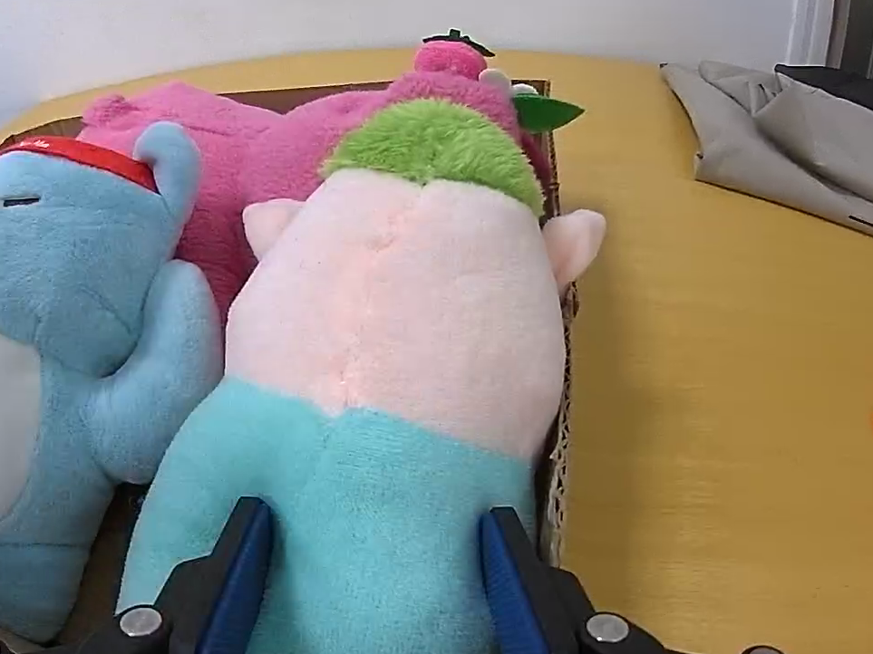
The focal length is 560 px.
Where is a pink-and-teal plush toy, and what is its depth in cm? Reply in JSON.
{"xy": [383, 380], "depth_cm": 12.3}
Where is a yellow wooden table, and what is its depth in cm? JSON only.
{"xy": [737, 380], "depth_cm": 24.1}
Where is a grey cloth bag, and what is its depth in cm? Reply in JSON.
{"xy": [819, 154], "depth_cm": 34.3}
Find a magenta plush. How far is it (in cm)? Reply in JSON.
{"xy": [238, 154], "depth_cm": 22.6}
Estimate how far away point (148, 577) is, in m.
0.12
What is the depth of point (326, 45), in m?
0.72
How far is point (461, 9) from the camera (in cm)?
64.9
